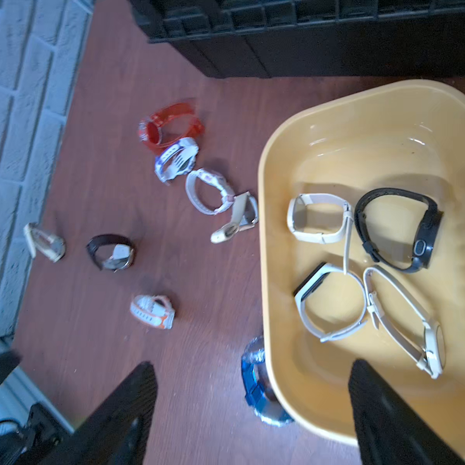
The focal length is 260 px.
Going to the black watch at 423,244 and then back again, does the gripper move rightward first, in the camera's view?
yes
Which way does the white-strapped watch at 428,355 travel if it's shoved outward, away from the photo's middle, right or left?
right
